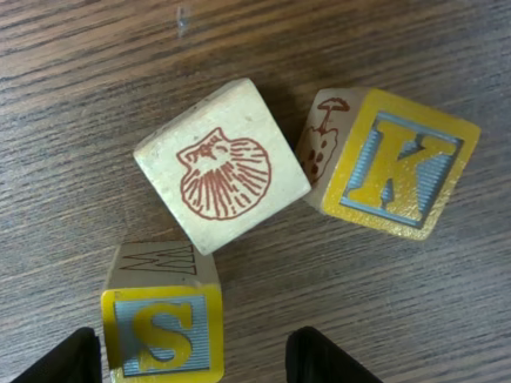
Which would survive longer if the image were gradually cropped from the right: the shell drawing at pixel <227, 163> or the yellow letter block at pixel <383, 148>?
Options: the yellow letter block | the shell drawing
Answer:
the shell drawing
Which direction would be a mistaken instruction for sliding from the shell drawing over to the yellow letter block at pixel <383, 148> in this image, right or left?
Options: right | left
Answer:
left
